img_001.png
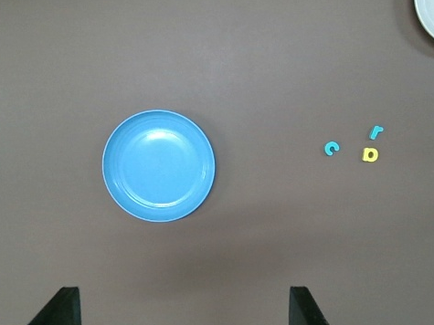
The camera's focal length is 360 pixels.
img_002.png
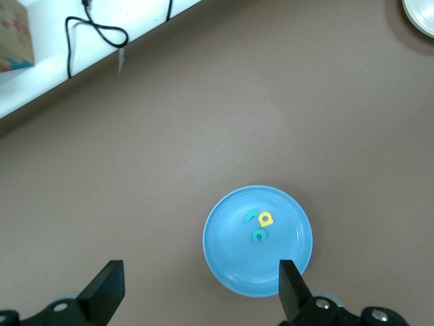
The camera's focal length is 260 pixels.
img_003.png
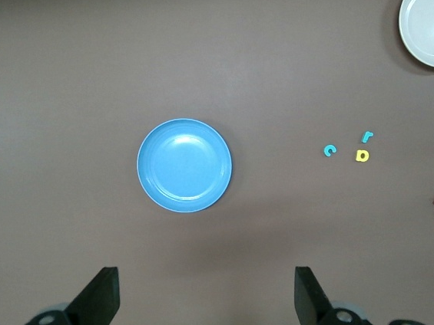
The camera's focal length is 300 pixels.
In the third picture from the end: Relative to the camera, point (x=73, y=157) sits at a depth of 64 centimetres.
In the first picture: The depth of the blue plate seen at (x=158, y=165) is 63 centimetres.
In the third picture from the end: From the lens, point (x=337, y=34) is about 62 centimetres away.
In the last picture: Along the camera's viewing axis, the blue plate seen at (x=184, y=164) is 64 centimetres out.
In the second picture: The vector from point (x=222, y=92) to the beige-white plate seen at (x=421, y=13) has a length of 42 centimetres.
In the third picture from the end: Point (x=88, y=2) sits 61 centimetres from the camera.
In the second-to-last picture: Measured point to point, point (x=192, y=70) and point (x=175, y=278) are 41 centimetres apart.
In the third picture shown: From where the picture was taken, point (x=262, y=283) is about 67 centimetres away.
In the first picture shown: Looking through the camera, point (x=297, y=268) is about 66 centimetres away.
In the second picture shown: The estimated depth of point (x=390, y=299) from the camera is 48 centimetres.
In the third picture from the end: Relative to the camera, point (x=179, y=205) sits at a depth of 64 centimetres.
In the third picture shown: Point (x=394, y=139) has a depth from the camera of 61 centimetres.
